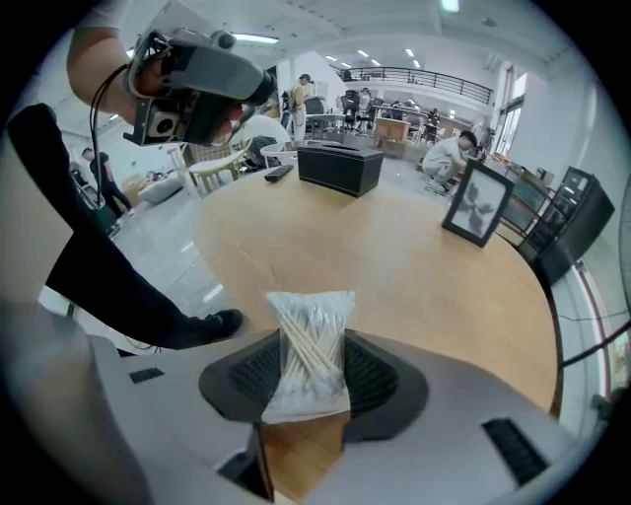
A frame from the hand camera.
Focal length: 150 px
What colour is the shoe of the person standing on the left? The shoe is black.
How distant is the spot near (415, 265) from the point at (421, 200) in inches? 10.1 inches.
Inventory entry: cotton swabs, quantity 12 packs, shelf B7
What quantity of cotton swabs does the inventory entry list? 12 packs
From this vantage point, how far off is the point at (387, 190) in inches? 15.0 inches.
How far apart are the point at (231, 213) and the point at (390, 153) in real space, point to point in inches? 142.7 inches.
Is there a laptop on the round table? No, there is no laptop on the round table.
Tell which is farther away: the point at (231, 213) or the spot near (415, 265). The point at (231, 213).
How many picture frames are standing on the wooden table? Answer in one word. One
